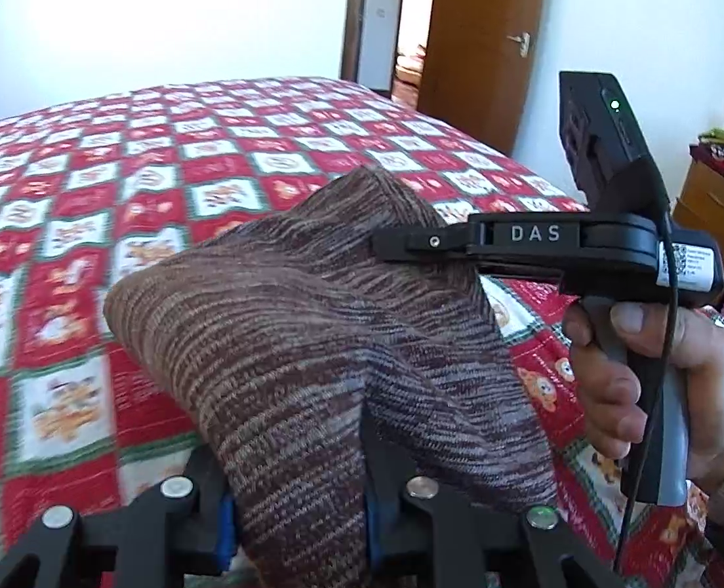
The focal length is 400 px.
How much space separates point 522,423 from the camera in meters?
0.17

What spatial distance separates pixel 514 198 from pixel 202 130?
52.3 cm

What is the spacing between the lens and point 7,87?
3.509 ft

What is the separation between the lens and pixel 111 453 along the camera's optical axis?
6.97 inches

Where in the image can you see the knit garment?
[312, 335]

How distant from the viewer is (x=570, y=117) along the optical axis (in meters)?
0.18

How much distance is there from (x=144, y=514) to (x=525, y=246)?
14.9 cm

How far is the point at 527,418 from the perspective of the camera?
0.17 m

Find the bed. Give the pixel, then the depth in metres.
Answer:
(4,269), 0.276 metres

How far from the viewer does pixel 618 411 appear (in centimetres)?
16.3

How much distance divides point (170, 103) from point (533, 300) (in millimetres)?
882

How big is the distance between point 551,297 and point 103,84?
1932 millimetres

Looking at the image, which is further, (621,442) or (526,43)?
(526,43)

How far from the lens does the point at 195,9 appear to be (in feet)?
4.62

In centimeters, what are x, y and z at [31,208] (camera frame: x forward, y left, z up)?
(36.8, 40.8, 11.5)

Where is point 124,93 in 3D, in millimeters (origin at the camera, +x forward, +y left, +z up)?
(920, 670, 607)

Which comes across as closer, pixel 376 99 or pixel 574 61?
pixel 376 99

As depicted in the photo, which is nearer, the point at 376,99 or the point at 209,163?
the point at 209,163

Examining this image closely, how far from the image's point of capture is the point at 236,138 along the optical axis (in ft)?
1.90
